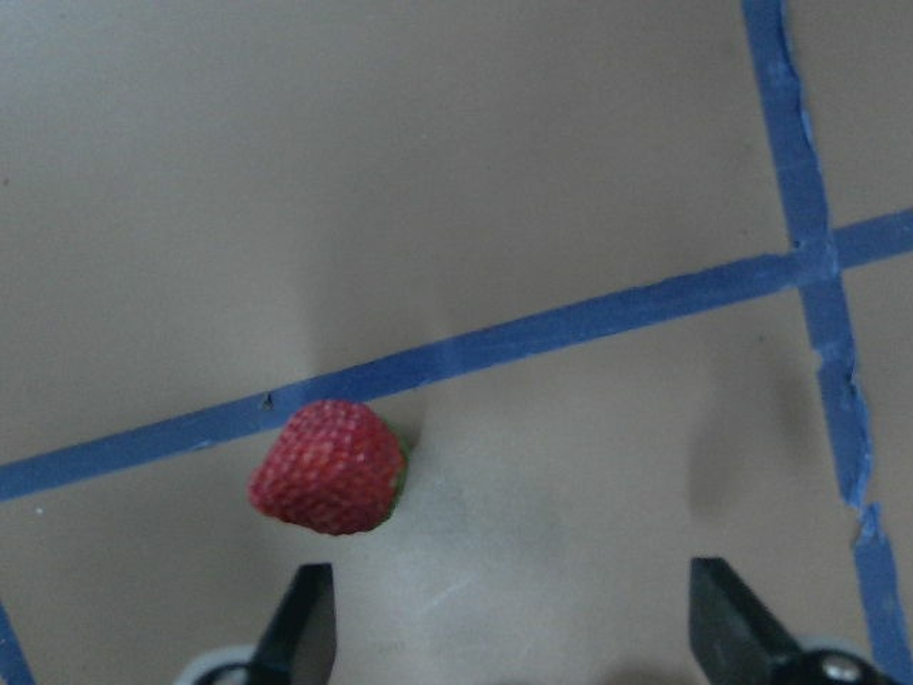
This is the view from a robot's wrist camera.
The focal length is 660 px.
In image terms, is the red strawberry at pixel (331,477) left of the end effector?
Yep.

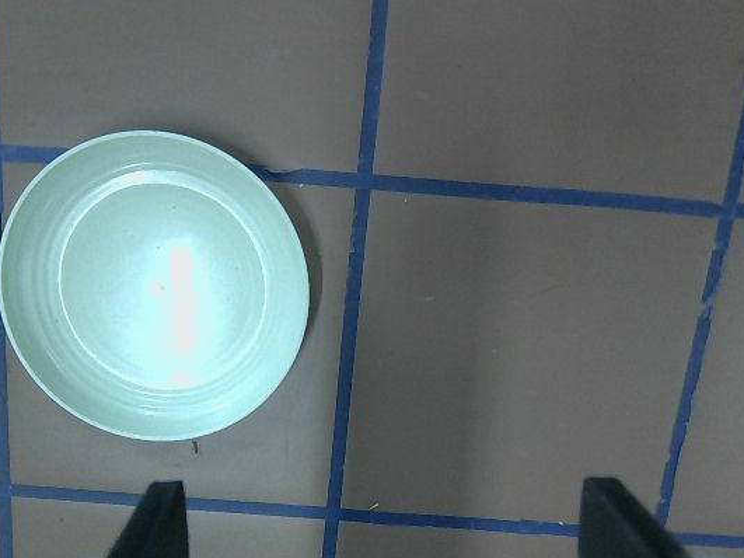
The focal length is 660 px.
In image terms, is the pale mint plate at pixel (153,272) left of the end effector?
Yep.

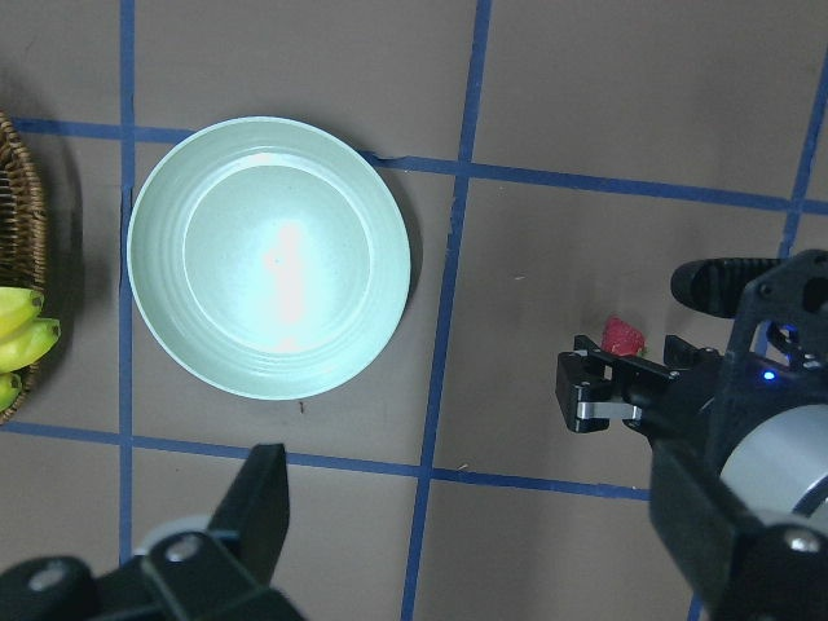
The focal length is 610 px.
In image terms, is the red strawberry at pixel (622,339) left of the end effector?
Nope.

